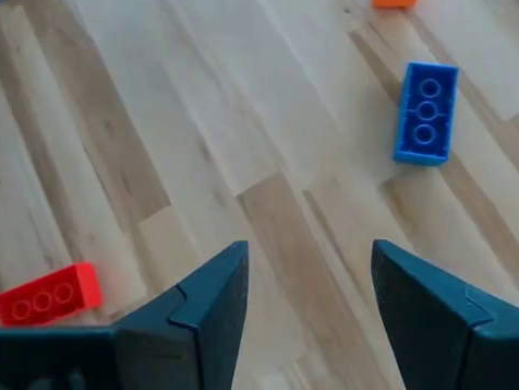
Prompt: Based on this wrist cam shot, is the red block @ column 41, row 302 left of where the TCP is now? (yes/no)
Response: Yes

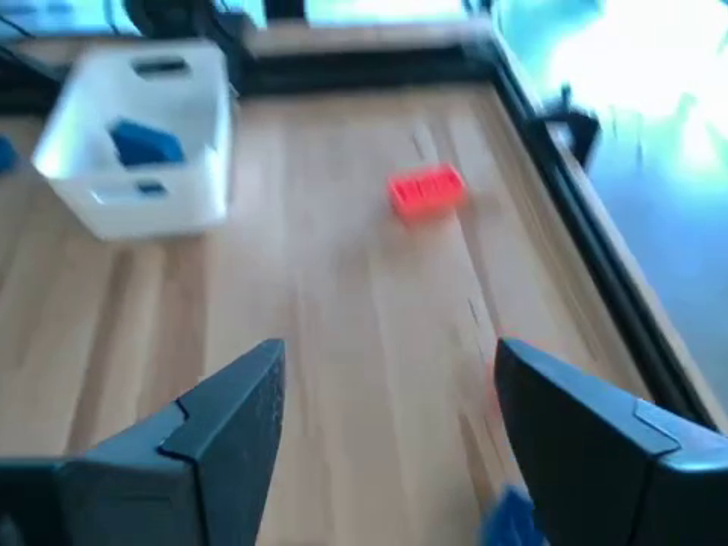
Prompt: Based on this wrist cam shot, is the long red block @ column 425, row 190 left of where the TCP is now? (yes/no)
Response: No

